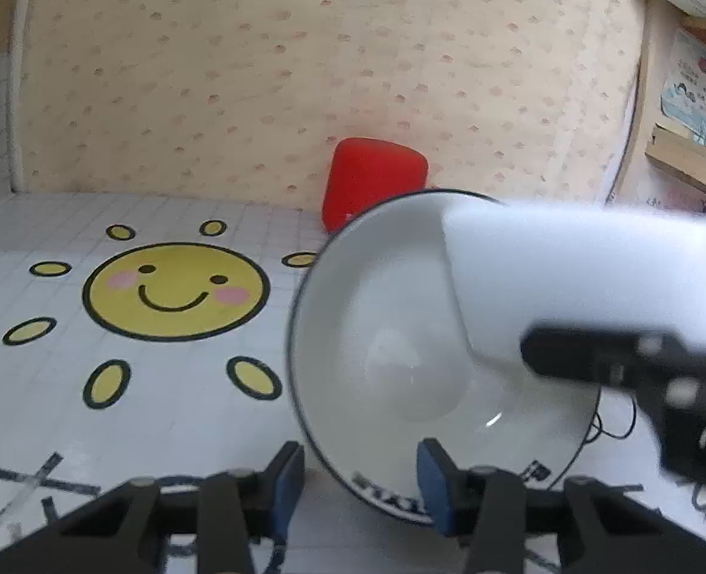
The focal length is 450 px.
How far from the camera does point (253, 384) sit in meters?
0.203

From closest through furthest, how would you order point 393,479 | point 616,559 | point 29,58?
point 616,559
point 393,479
point 29,58

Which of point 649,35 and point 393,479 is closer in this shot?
point 393,479

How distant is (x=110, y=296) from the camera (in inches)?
9.52

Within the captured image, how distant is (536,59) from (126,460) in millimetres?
426

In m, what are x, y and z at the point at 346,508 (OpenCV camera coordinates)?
(-0.003, 0.083, 0.153)

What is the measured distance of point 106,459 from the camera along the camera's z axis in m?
0.147

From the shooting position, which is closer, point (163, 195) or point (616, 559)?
point (616, 559)

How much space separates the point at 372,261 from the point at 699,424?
0.359ft

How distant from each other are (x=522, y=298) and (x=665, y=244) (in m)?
0.052

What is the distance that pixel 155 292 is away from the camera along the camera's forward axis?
0.254m

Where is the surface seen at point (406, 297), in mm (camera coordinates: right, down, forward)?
(18, 3, 154)

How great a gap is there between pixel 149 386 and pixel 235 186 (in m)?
0.256

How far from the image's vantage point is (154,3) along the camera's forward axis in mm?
299

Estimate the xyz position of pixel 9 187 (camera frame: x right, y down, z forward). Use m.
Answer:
(-0.352, -0.117, 0.353)

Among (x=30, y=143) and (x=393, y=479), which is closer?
(x=393, y=479)

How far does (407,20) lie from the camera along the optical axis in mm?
330

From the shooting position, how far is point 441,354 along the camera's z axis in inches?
6.13

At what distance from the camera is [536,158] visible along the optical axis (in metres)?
0.400

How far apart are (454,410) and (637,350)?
73 millimetres

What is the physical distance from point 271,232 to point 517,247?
25.4 centimetres

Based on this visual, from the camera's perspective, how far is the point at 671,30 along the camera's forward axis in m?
0.305

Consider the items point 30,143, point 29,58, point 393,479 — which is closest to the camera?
point 393,479
